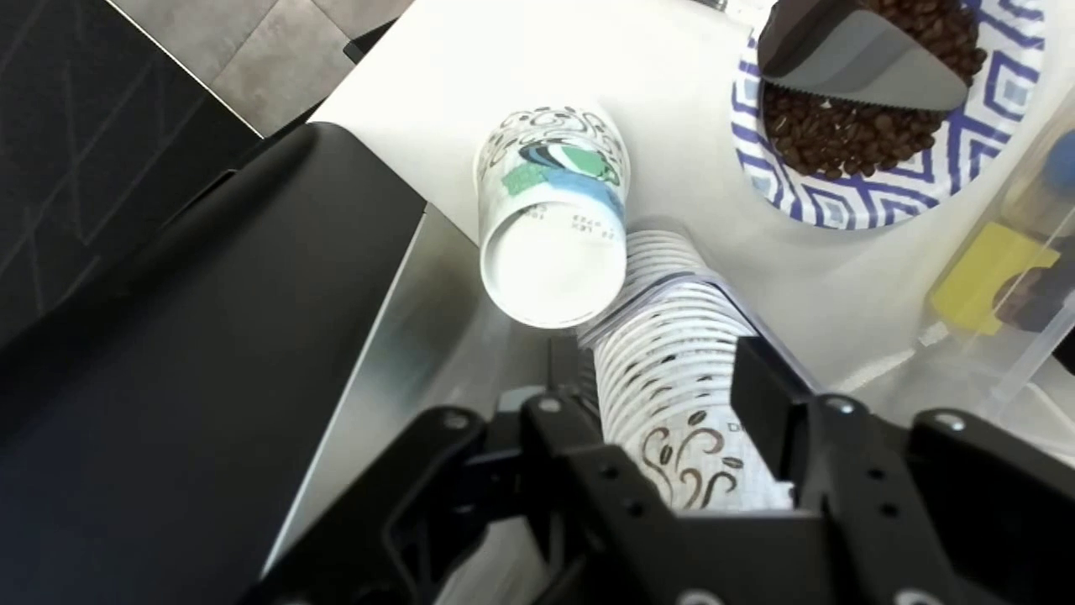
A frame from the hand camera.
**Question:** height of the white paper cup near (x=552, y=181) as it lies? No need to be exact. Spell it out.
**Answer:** eleven centimetres

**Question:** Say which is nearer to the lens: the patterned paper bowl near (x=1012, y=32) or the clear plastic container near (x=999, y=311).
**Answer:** the patterned paper bowl

